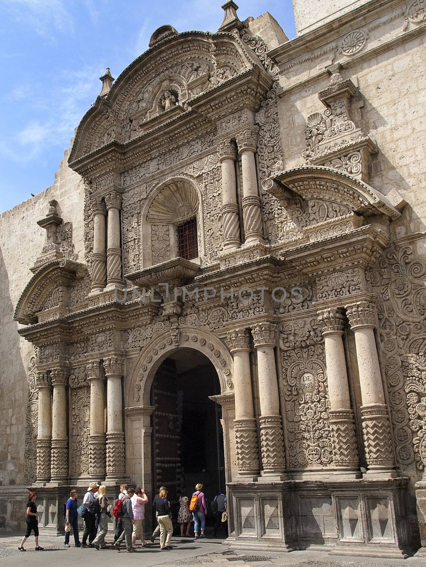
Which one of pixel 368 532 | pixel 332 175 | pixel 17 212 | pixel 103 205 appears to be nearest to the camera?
pixel 368 532

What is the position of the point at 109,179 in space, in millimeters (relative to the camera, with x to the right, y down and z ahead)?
(-2461, -2455, 13711)

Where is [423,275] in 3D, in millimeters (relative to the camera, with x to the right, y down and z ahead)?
(3195, -127, 8825)

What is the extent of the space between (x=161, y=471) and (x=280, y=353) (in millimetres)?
3801

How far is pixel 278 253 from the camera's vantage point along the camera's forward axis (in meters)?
10.4

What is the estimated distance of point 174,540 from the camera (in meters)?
10.5

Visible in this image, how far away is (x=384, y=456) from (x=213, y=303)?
4.18 m

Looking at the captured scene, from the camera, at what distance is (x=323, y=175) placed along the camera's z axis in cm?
954

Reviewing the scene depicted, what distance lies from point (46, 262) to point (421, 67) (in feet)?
31.8

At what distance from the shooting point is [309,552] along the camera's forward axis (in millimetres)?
8415

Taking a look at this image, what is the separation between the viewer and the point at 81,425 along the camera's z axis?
12.8 meters

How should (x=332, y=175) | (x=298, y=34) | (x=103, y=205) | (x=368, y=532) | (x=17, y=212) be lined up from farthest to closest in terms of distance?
(x=17, y=212) → (x=103, y=205) → (x=298, y=34) → (x=332, y=175) → (x=368, y=532)

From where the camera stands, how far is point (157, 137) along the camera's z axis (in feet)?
42.4

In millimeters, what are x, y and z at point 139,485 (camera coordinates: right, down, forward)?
(-1443, 3957, 11261)

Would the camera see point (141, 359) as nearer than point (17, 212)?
Yes

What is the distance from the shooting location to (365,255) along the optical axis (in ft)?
29.6

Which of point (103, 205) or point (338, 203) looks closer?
point (338, 203)

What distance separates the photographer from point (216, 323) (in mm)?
10842

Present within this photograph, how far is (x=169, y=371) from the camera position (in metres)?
12.5

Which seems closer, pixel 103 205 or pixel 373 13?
pixel 373 13

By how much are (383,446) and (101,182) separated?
8.94 metres

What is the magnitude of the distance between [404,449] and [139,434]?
17.7ft

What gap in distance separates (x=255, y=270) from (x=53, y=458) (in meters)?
6.42
